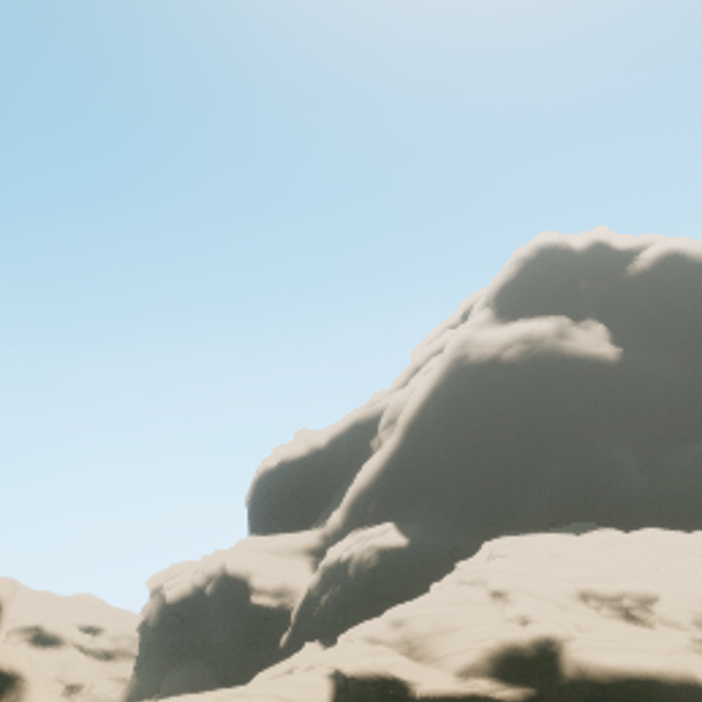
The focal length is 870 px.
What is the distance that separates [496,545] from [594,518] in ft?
55.5

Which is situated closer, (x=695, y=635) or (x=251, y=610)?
(x=695, y=635)

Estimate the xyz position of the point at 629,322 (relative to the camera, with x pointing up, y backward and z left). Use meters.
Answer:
(2.22, -78.45, -23.56)

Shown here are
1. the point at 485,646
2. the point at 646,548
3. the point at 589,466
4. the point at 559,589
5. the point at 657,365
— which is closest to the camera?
the point at 485,646

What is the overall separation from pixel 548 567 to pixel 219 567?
37698mm

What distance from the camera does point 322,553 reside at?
7600 cm

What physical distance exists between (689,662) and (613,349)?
139ft

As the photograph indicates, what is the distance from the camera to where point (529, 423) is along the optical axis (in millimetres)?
69734

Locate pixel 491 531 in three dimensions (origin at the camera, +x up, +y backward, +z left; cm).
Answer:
(-1334, -6451, -983)

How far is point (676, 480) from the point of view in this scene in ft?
209

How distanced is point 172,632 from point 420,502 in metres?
26.5

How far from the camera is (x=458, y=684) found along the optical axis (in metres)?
32.3

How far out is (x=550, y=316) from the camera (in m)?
75.9

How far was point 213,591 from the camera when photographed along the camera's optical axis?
230 feet

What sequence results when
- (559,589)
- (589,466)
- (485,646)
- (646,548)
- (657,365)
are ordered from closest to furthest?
(485,646) < (559,589) < (646,548) < (589,466) < (657,365)

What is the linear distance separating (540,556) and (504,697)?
13.7m

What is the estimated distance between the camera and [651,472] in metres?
67.9

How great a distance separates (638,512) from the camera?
62342mm

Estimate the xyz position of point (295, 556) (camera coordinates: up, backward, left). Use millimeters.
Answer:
(-17817, -74175, 5090)

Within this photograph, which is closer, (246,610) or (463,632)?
(463,632)

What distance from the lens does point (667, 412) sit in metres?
72.2

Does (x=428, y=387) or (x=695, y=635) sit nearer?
(x=695, y=635)

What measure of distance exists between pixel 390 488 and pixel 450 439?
6.36m
